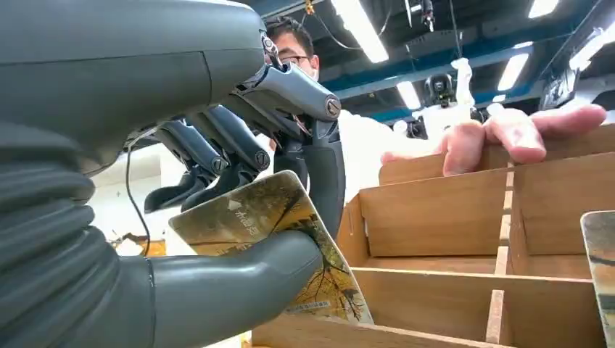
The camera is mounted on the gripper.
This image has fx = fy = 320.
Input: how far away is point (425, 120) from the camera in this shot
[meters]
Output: 1.92 m
